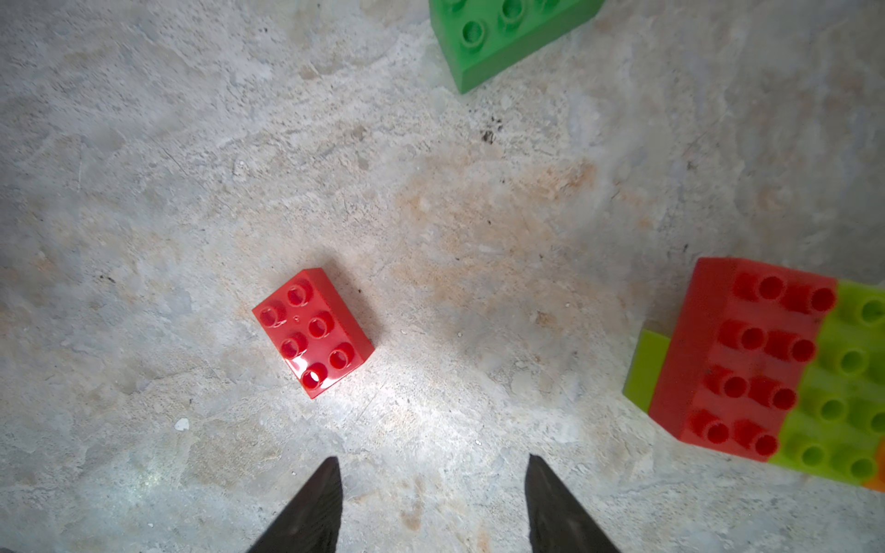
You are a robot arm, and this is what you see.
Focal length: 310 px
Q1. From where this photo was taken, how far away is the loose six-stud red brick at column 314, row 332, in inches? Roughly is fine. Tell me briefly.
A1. Looks like 5 inches.

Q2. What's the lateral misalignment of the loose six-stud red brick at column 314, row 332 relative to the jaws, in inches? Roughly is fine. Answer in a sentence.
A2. My estimate is 2 inches left.

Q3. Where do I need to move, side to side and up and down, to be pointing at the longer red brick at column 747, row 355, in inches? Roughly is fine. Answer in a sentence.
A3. Shift it 4 inches right and 1 inch up.

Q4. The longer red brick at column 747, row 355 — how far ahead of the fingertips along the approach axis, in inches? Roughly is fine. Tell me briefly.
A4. About 1 inch.

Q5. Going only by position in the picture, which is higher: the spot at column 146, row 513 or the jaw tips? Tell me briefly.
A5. In the picture, the jaw tips appear higher than the spot at column 146, row 513.

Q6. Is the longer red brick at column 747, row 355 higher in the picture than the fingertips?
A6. Yes.

